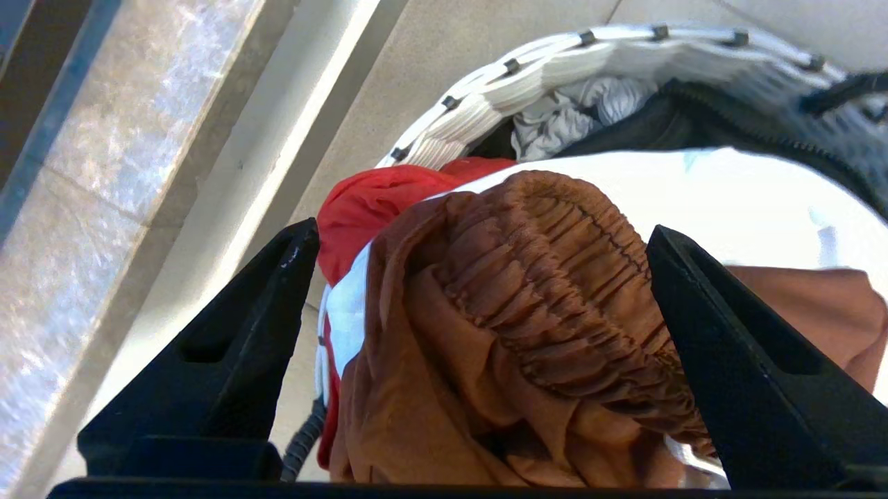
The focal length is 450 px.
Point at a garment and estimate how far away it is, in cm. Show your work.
Location: (593, 102)
Endpoints: (512, 146), (634, 79)
Size in the image = sqrt((634 - 512)**2 + (146 - 79)**2) = 139 px
Real size ~ 10.5 cm
Distance = focal length * real size / size in the image = 450 * 10.5 / 139 = 34.0 cm
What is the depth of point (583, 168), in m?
0.269
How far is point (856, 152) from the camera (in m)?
0.257
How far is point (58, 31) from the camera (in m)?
0.301
